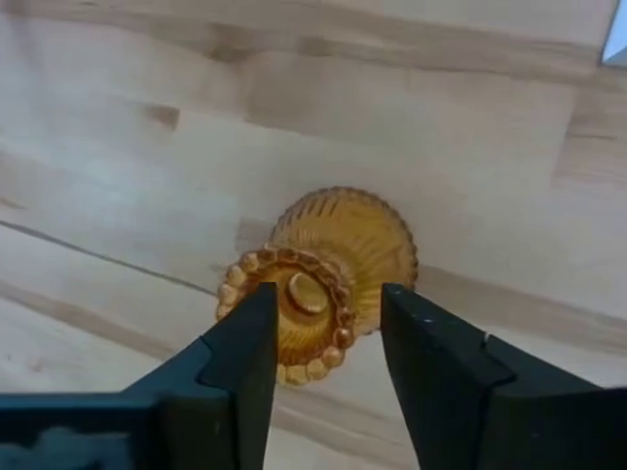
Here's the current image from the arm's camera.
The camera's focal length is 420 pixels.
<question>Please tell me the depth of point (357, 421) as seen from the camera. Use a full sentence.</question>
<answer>The camera sees point (357, 421) at a depth of 20.4 centimetres.</answer>
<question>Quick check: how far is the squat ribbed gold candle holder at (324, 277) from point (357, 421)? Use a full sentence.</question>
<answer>The straight-line distance between the squat ribbed gold candle holder at (324, 277) and point (357, 421) is 12.2 centimetres.</answer>
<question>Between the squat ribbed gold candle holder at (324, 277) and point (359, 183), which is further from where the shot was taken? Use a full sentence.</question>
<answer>Ranking point (359, 183) and the squat ribbed gold candle holder at (324, 277) by depth, the farther comes out as point (359, 183).</answer>
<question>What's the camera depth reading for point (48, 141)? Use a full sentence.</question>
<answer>The z-distance from the camera to point (48, 141) is 23.6 centimetres.</answer>
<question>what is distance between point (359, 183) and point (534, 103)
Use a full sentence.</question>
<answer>The vector from point (359, 183) to point (534, 103) has a length of 7.8 centimetres.</answer>
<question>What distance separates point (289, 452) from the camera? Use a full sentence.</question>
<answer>The camera sees point (289, 452) at a depth of 21.4 centimetres.</answer>
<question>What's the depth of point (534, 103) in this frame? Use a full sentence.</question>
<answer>Along the camera's viewing axis, point (534, 103) is 17.5 centimetres out.</answer>
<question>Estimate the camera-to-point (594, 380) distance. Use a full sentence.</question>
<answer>In camera coordinates, point (594, 380) has a depth of 17.7 centimetres.</answer>
